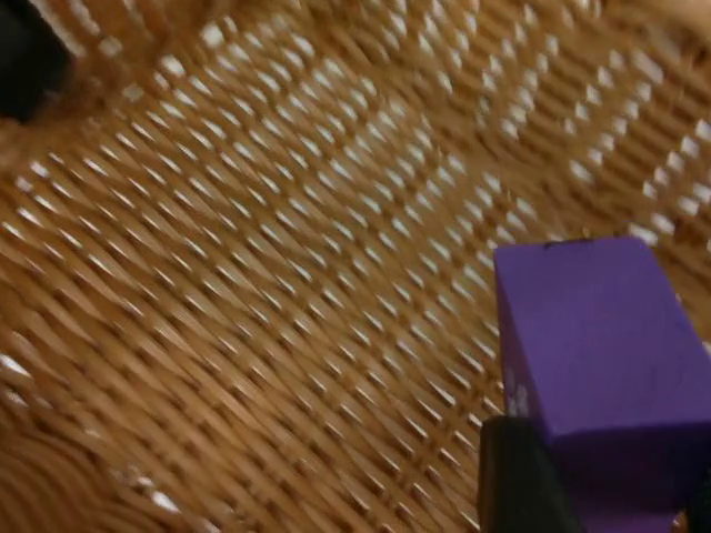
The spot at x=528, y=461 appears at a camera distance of 9.8cm.
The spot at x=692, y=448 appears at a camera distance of 11.0cm.
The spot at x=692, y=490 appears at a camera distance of 11.9cm.
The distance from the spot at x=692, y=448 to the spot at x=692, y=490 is 1.4cm.
